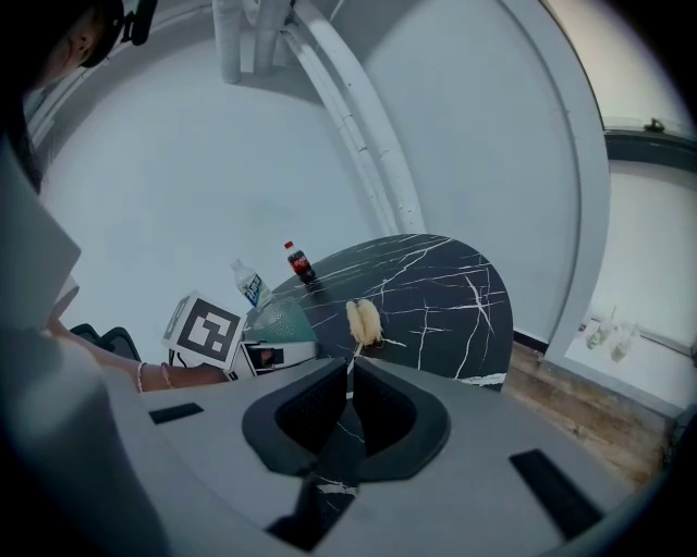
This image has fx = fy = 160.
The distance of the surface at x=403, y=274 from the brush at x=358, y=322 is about 18 centimeters.
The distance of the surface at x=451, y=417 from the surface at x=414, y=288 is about 28 centimeters.
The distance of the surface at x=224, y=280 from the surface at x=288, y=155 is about 78 centimeters.
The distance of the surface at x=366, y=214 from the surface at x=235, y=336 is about 100 centimeters.
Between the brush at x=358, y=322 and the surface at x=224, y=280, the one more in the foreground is the brush at x=358, y=322.
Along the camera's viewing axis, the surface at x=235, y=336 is 15 centimeters out.
